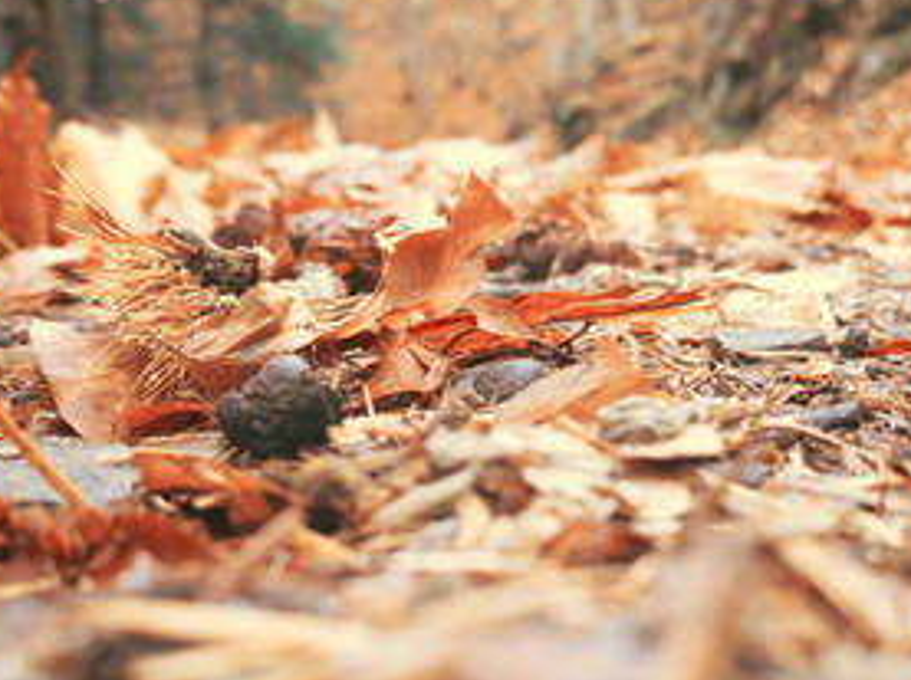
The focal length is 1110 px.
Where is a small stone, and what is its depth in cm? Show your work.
Pixel: (281, 408)
Endpoints: (221, 425), (337, 395)
Apparent size = √((337 - 221)² + (425 - 395)²) = 120 px
Physical size ≈ 2.5 cm
Depth = focal length · physical size / apparent size = 1110 · 2.5 / 120 = 23.1 cm
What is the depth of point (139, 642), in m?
0.138
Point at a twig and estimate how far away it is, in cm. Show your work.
Pixel: (221, 622)
Endpoints: (80, 609), (366, 635)
Apparent size = √((366 - 80)² + (635 - 609)²) = 287 px
Physical size ≈ 3.6 cm
Depth = focal length · physical size / apparent size = 1110 · 3.6 / 287 = 13.9 cm
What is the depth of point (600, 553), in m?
0.181
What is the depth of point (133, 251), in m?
0.281
